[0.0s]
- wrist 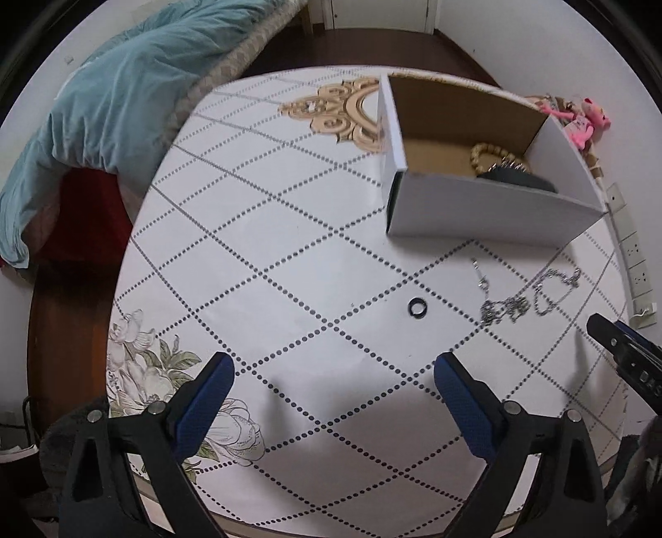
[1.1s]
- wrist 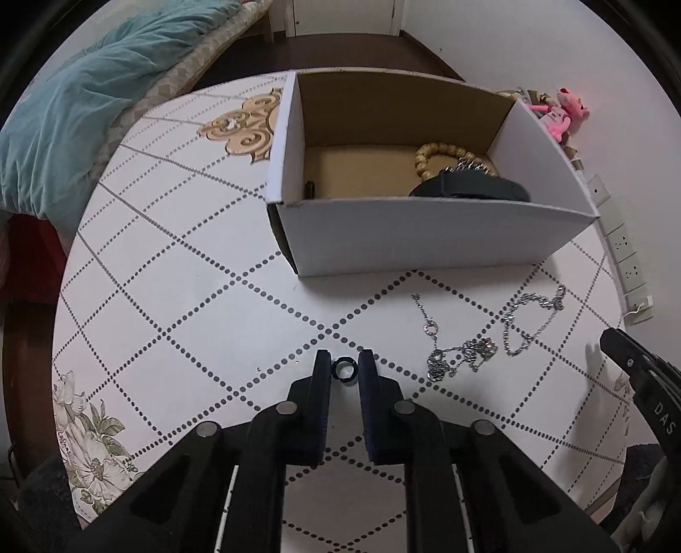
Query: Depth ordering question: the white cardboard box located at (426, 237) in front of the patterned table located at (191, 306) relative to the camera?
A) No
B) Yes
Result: B)
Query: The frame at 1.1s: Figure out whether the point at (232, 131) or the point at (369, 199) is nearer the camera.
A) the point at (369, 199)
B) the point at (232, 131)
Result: A)
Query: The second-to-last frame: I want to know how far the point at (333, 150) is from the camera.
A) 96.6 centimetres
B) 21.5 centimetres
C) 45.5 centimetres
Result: B)
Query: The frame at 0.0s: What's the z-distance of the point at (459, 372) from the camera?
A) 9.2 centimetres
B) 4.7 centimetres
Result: A)
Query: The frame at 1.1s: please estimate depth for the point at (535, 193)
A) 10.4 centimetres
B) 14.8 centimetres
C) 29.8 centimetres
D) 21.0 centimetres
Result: B)
